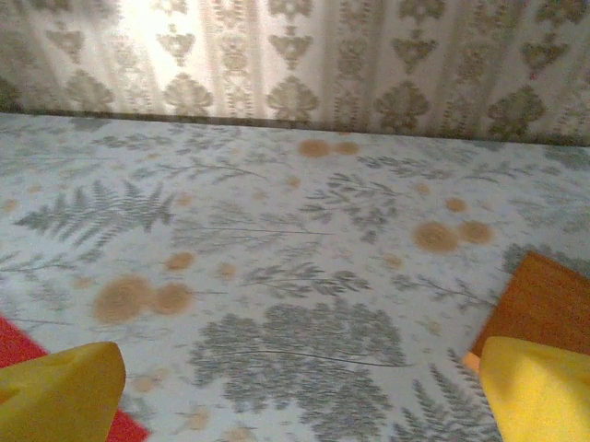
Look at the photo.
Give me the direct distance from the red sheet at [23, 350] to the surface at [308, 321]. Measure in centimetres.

21.5

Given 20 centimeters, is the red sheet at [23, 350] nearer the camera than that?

no

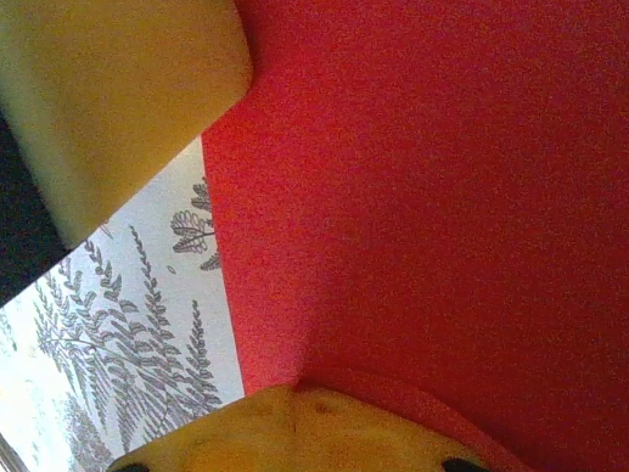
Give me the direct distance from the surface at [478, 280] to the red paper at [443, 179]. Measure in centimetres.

1.4

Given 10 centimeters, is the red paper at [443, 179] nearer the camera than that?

yes

